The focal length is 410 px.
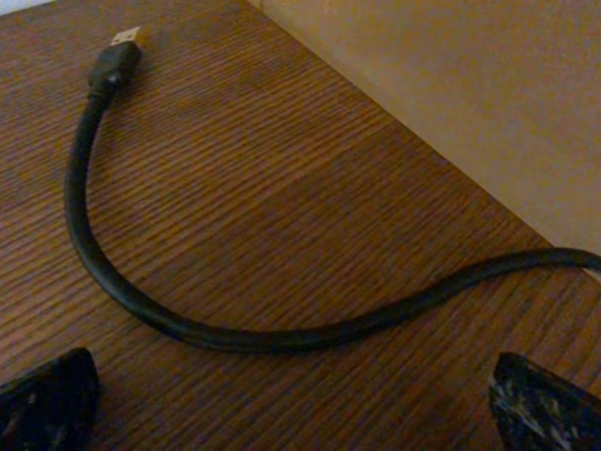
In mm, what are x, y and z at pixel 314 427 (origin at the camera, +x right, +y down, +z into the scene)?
(4, 51, 102)

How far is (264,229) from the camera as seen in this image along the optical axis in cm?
13.2

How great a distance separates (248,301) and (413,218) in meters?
0.063

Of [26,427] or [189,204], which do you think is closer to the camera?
[26,427]

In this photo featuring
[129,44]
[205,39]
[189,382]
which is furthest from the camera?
[205,39]

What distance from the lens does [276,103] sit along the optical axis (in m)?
0.165

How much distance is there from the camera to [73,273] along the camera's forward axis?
117 millimetres

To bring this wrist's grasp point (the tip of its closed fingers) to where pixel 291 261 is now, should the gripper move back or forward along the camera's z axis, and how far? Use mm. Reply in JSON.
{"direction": "forward", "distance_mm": 32}

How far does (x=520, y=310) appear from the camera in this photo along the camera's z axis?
125 millimetres

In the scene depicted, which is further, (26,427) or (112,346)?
(112,346)

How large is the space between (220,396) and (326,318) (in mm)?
35

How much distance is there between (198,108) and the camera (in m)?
0.159

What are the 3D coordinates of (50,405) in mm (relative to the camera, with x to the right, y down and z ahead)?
(-48, 35, 77)

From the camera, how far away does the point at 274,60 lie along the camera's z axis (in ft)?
0.590

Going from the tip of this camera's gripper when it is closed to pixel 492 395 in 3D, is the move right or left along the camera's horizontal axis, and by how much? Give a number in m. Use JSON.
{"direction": "right", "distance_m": 0.047}

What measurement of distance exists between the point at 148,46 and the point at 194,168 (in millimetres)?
74

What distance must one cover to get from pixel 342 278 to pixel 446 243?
0.128 ft

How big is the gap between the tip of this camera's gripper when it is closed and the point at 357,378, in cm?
2.3

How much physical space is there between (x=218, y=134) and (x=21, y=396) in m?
0.106

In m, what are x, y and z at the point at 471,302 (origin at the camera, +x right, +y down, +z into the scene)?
(0.053, 0.024, 0.125)

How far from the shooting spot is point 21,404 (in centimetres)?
7.0

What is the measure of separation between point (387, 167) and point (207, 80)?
82 millimetres

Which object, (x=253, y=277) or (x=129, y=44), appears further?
(x=129, y=44)

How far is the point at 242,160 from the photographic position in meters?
0.147

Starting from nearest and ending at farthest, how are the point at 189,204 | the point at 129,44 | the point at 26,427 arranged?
the point at 26,427
the point at 189,204
the point at 129,44

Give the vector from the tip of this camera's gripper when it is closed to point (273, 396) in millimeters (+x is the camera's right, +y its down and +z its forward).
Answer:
(-6, 10, 10)

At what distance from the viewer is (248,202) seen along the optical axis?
0.138 meters
